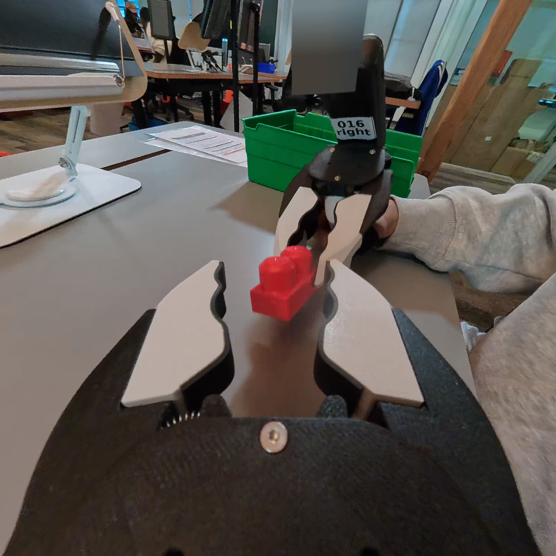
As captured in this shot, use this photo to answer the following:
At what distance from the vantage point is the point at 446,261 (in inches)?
11.65

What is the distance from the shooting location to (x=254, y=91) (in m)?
1.28

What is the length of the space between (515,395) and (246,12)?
160.8cm

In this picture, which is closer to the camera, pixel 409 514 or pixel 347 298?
pixel 409 514

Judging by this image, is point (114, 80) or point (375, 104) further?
point (114, 80)

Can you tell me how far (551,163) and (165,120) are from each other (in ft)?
16.83

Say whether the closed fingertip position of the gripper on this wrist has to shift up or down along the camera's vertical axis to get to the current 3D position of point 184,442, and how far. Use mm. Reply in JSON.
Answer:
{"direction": "down", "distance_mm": 44}

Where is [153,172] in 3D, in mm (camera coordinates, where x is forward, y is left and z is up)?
(442, 237, 201)

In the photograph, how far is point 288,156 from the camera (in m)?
0.39

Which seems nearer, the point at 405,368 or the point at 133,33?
the point at 405,368

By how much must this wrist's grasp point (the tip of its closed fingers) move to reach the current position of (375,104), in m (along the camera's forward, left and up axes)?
(0.041, -0.079, 0.129)

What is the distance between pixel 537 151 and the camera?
3.09 meters

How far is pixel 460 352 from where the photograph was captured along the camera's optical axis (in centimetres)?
22.0

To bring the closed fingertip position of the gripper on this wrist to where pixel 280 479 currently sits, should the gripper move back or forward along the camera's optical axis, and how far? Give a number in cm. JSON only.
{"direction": "back", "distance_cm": 10.0}

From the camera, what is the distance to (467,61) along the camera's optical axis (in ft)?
13.03

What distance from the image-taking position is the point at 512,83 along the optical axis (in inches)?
123.32

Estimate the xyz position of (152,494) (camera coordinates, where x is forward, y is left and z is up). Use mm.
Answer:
(42, 23, -39)

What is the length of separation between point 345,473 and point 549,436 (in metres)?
0.24

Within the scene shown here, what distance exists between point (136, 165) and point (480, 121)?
14.572 ft

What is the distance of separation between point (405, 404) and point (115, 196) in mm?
435

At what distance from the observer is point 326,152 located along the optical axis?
24.1 cm

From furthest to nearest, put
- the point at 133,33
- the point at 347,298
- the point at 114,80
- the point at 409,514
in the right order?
the point at 133,33
the point at 114,80
the point at 347,298
the point at 409,514

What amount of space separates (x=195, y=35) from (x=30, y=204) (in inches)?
104.15

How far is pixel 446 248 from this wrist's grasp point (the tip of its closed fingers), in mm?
259

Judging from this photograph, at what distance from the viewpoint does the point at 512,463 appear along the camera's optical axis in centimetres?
18.4

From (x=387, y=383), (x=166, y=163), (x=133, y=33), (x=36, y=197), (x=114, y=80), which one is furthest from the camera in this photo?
(x=133, y=33)

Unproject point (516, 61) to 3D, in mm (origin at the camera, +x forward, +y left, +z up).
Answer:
(3584, -3664, 3321)
